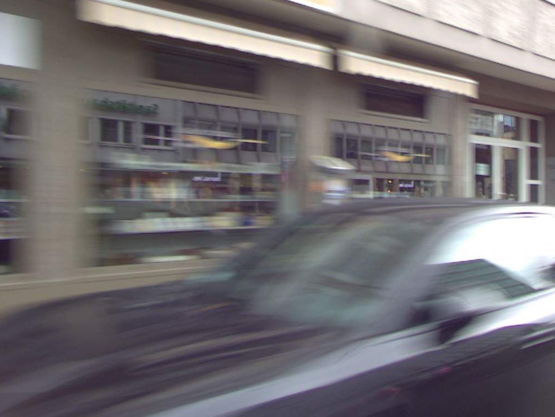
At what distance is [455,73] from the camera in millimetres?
8335

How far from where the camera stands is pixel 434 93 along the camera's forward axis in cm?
865

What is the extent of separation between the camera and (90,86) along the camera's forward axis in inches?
228

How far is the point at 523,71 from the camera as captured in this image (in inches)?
366

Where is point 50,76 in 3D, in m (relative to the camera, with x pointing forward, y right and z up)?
(5.55, -2.15, 1.23)

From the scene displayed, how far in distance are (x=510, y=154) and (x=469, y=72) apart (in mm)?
3952

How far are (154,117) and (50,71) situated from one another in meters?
7.45

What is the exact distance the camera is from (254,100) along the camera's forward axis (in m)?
6.81

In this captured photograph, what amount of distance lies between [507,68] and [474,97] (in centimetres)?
105

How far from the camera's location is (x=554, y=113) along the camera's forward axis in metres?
11.3

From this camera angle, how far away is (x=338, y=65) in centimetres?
752

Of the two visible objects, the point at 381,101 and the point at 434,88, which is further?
the point at 381,101

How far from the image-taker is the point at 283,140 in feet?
25.3

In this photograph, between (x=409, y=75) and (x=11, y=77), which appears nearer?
(x=11, y=77)

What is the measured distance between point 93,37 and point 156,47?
0.72 metres

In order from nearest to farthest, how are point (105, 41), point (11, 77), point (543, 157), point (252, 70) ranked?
point (11, 77)
point (105, 41)
point (252, 70)
point (543, 157)

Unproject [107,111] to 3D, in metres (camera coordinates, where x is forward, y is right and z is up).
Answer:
(12.38, -3.65, 2.03)

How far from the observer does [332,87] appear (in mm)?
7481

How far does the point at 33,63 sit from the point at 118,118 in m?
7.11

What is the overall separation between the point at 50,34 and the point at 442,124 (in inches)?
232

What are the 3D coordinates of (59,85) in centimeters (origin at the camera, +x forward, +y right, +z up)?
(559, -209, 116)

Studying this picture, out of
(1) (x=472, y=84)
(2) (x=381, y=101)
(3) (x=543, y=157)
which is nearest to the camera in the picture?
(1) (x=472, y=84)

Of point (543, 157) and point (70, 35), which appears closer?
point (70, 35)
